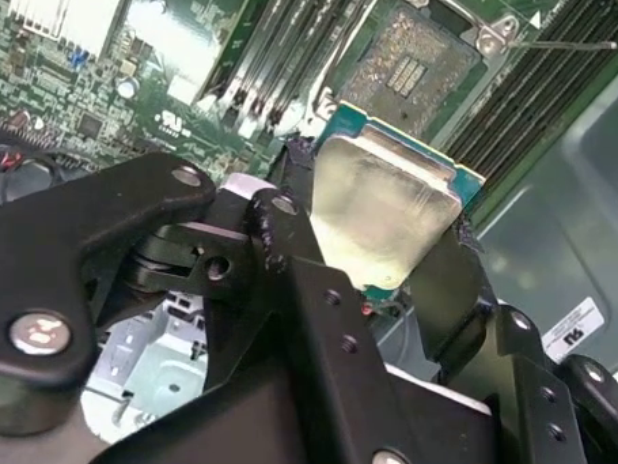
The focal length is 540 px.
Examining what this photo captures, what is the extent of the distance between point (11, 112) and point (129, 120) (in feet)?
0.211

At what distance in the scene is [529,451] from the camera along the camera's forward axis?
0.247 ft

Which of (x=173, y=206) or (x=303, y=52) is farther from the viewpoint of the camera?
(x=303, y=52)

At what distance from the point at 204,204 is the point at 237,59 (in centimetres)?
18.3

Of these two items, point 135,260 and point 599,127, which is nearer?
point 135,260

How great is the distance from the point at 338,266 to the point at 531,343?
2.44 inches

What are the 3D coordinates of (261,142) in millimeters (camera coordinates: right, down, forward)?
(-26, -49, 301)

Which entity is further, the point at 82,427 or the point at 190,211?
the point at 190,211

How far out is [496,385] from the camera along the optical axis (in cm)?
9.6

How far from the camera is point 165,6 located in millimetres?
263

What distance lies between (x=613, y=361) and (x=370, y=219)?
0.114 meters

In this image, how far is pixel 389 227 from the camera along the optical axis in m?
0.149

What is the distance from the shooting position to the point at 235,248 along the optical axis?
10.6 cm

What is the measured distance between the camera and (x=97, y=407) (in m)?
0.309

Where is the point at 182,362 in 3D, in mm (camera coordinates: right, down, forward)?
(-66, 68, 285)

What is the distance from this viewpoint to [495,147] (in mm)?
291

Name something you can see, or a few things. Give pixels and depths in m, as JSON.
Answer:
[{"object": "cpu", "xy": [387, 210], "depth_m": 0.146}]

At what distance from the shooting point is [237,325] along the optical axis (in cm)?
10.1
